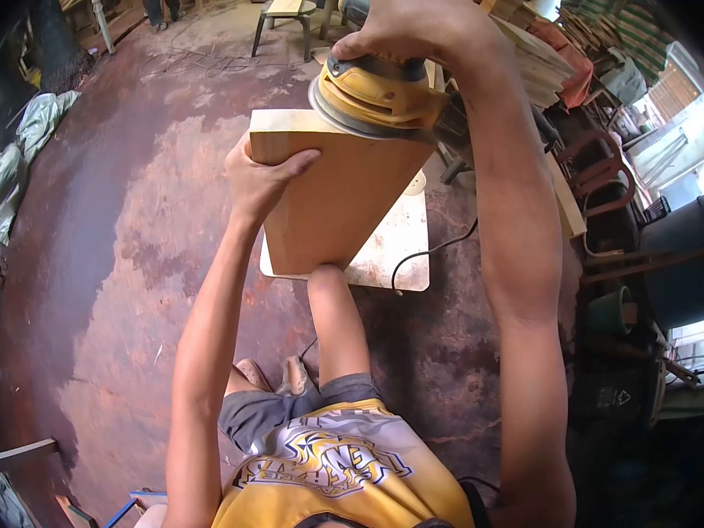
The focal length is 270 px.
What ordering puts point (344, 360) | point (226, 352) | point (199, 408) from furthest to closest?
1. point (344, 360)
2. point (226, 352)
3. point (199, 408)

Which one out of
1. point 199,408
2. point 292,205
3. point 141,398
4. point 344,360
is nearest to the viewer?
point 199,408

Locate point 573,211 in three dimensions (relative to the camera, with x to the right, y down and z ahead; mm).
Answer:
(1089, -272, 984)

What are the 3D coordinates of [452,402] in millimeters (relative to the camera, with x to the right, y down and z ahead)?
(487, 656, 1120)

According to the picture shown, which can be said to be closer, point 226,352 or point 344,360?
point 226,352

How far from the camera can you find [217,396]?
27.7 centimetres

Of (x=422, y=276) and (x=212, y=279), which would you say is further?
(x=422, y=276)

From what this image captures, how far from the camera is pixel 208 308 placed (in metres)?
0.276

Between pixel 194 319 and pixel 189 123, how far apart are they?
1484 mm

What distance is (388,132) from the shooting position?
24.7 centimetres

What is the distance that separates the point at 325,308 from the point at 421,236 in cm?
42.3

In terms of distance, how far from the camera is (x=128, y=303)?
0.883 metres

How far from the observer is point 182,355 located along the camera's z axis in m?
0.258

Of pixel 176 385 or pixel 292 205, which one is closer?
pixel 176 385

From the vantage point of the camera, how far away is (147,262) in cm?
96.9

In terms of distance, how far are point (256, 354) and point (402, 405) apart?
652mm

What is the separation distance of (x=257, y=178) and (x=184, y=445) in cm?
30.3

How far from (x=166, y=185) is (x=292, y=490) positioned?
1.393 m

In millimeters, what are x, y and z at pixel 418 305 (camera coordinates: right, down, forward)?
(301, 187, 1189)

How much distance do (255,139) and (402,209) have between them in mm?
687

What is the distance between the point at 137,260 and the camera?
0.953 m

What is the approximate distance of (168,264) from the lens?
3.264 ft

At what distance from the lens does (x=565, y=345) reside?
51.12 inches
